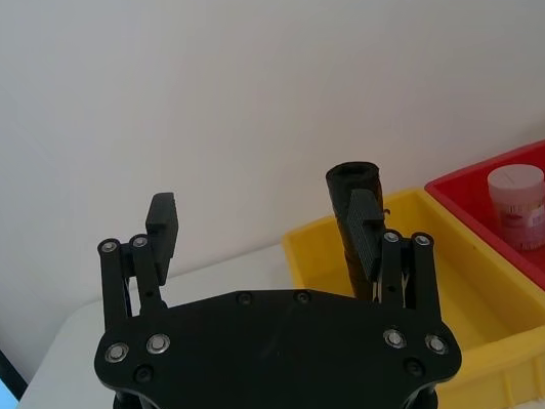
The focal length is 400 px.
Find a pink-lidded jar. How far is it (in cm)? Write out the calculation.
Location: (516, 185)
Edges: (514, 164), (525, 250)
Apparent span = √((525 - 514)² + (250 - 164)²) = 87 px
Real span ≈ 9.3 cm
Depth = focal length × real span / apparent span = 400 × 9.3 / 87 = 42.8 cm
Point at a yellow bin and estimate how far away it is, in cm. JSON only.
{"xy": [488, 301], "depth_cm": 37.4}
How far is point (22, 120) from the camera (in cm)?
49.2
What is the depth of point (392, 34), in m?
0.499
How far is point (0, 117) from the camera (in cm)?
48.9
